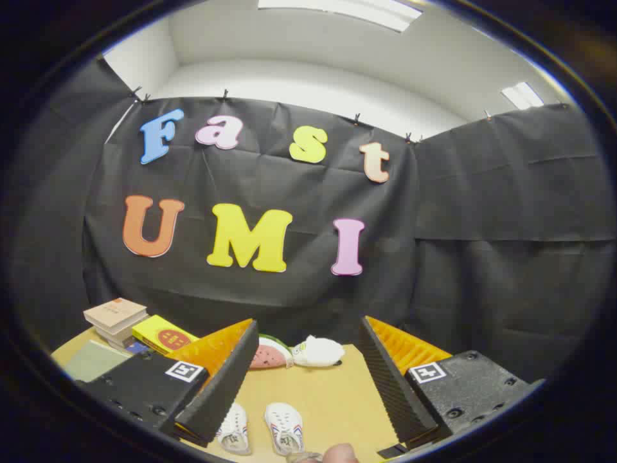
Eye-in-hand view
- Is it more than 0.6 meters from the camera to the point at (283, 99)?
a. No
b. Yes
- b.
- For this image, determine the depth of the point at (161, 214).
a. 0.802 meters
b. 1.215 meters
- a.
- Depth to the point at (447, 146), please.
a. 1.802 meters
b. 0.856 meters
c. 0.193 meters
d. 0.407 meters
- b.
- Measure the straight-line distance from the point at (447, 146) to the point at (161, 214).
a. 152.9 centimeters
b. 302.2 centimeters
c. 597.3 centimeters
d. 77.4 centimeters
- a.
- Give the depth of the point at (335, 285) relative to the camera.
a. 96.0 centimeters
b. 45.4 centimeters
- a.
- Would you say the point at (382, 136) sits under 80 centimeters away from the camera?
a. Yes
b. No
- b.
